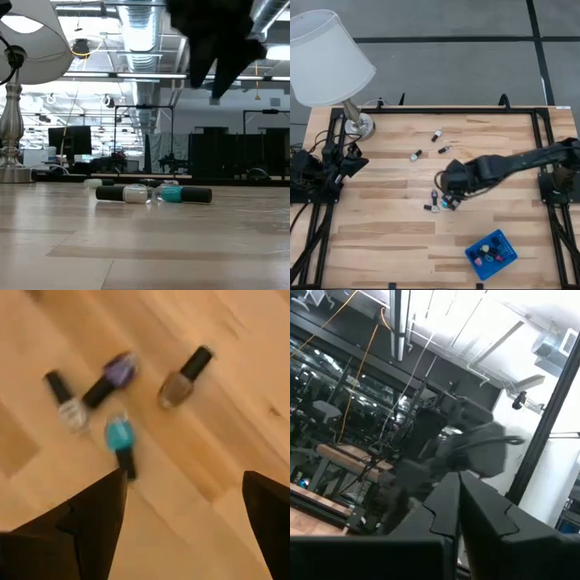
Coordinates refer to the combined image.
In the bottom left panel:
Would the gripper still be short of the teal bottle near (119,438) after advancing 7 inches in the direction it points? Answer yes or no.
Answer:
no
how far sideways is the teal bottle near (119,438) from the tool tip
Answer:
1.8 inches left, roughly.
